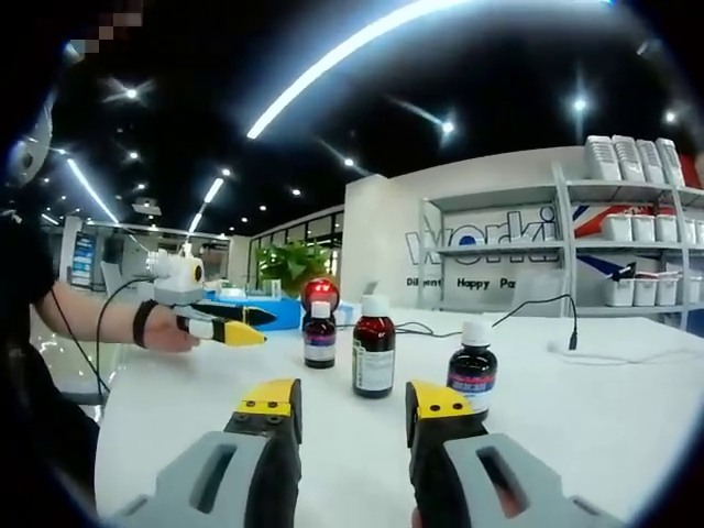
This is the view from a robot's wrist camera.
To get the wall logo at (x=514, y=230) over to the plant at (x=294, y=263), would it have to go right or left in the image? left
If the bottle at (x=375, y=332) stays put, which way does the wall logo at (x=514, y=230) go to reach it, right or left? left
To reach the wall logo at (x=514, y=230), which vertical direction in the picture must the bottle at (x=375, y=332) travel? up
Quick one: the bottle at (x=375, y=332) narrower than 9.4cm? yes
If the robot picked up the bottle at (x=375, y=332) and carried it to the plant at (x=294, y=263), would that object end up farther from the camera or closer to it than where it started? farther
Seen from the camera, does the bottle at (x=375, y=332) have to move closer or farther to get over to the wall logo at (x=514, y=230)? farther
